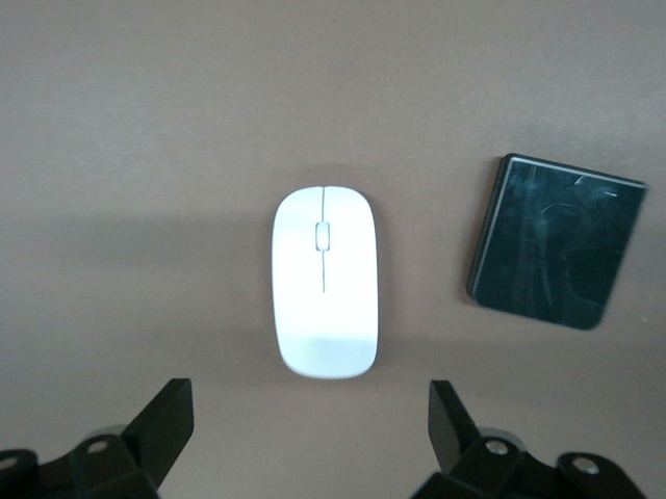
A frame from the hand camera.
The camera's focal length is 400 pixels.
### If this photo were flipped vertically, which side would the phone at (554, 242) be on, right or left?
right

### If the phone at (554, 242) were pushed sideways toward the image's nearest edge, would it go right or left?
right

